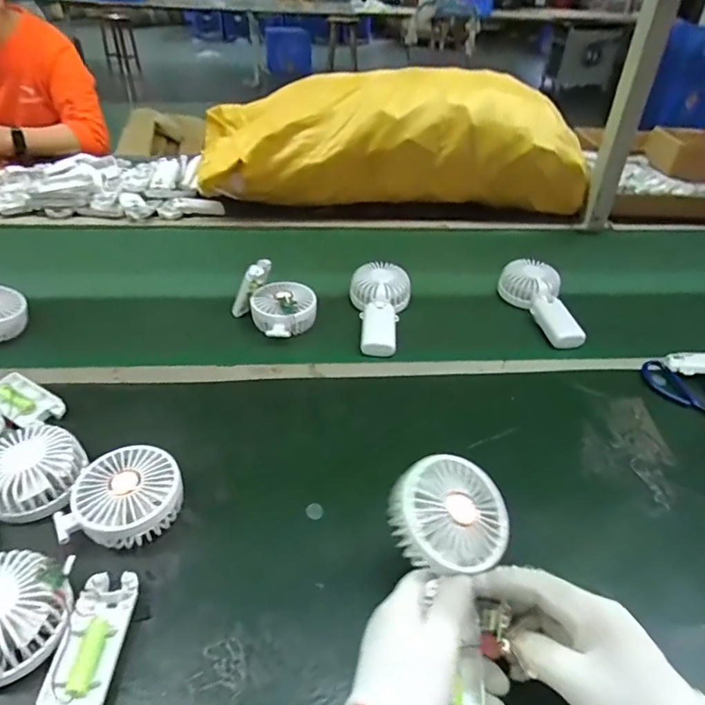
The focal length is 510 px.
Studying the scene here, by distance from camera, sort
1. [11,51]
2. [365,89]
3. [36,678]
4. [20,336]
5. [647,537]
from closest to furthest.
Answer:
[36,678] < [647,537] < [20,336] < [365,89] < [11,51]

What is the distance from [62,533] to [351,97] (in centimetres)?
83.8

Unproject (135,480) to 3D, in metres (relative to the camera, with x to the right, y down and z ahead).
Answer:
(-0.190, 0.112, 0.452)

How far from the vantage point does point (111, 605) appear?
409mm

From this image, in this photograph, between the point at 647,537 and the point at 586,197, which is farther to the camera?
the point at 586,197

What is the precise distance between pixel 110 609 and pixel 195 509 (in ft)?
0.341

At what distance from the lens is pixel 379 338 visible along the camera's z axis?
670 millimetres

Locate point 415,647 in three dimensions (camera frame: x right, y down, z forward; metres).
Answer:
(0.041, 0.193, 0.336)

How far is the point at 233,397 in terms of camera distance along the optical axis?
57.7cm

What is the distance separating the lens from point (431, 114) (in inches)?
34.83

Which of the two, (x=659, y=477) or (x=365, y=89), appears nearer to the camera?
(x=659, y=477)

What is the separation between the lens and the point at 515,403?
0.583 meters

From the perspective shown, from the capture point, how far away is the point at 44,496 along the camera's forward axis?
1.483ft

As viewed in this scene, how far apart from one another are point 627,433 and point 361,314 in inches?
13.94

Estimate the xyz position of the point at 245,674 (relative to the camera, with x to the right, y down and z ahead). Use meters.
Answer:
(-0.079, 0.237, 0.378)

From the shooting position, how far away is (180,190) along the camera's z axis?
1.013 m

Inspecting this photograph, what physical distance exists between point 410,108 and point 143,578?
0.805 meters

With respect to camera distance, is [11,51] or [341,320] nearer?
[341,320]

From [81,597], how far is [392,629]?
0.248 m

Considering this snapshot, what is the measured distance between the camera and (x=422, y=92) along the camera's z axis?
949 mm

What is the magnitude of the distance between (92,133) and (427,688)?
4.277ft

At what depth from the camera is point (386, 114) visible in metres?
0.881

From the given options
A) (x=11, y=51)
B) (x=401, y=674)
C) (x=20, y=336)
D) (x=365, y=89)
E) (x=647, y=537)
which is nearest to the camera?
(x=401, y=674)
